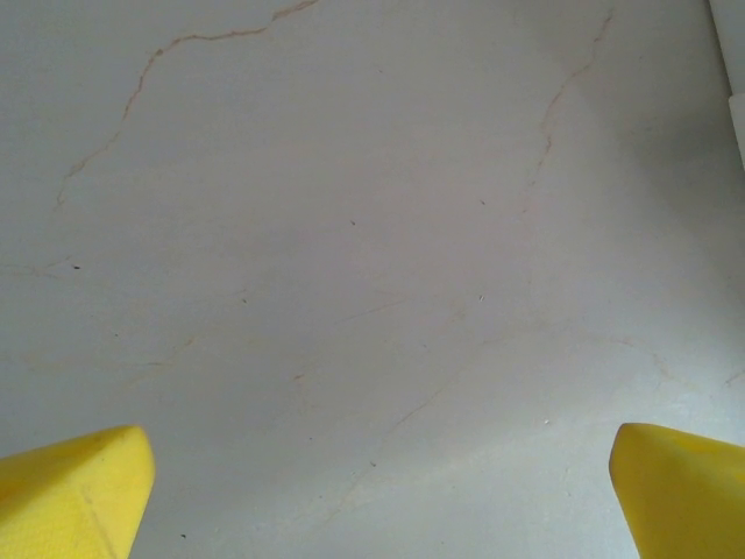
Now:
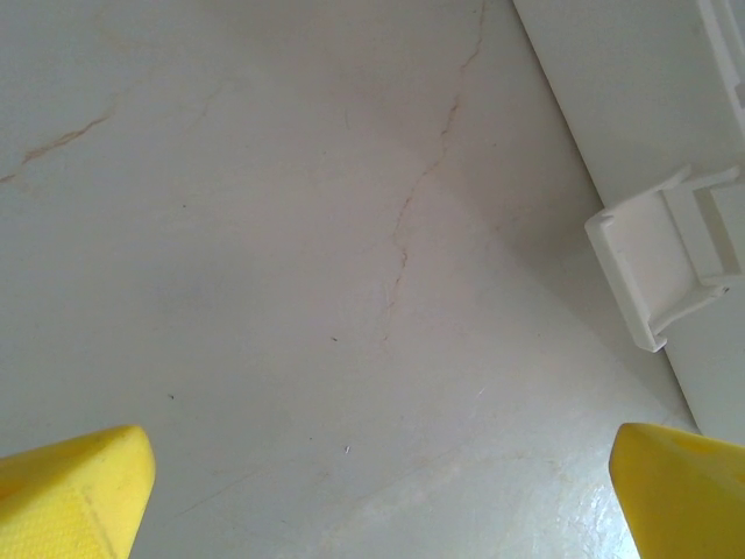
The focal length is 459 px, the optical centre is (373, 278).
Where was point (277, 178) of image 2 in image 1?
[454, 59]
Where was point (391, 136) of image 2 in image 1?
[550, 37]
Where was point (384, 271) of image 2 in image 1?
[530, 153]
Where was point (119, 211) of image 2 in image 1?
[333, 67]
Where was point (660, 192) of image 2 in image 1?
out of view
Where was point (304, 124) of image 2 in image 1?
[480, 16]
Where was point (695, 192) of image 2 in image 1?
out of view
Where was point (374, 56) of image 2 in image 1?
out of view
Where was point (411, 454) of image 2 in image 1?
[532, 315]
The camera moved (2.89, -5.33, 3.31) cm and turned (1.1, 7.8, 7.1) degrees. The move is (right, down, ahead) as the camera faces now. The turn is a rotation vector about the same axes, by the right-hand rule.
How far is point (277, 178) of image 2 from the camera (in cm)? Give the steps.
In image 1: (454, 59)
Lens distortion: small
With the camera's turn undone = (454, 59) rotated by (-1.1, -7.8, -7.1) degrees = (364, 68)
Disparity in y = 68 - 178 = -110 px
Pixels from centre = 68 - 278 = -210 px
Depth = (focal length × move down - pixels from centre × move ahead) / disparity = (459 × (-5.33) - (-210) × 3.31) / (-110) = (-2446.47 - (-695.1)) / (-110) = -1751.37 / (-110) = 15.9 cm
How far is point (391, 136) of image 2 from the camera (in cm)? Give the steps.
In image 1: (550, 37)
Lens distortion: small
With the camera's turn undone = (550, 37) rotated by (-1.1, -7.8, -7.1) degrees = (452, 41)
Disparity in y = 41 - 136 = -95 px
Pixels from centre = 41 - 278 = -237 px
Depth = (focal length × move down - pixels from centre × move ahead) / disparity = (459 × (-5.33) - (-237) × 3.31) / (-95) = (-2446.47 - (-784.47)) / (-95) = -1662 / (-95) = 17.5 cm
